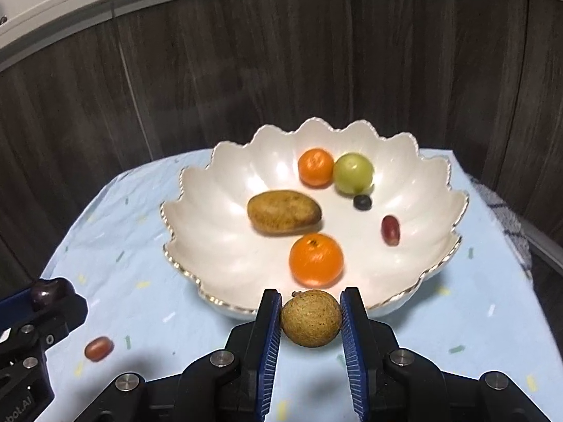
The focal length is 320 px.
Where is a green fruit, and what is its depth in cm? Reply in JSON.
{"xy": [352, 170], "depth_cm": 34.8}
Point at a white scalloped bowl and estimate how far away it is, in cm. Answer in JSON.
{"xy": [215, 246], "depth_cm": 31.0}
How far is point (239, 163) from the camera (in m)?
0.381
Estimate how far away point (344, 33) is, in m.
0.582
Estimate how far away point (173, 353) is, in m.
0.235
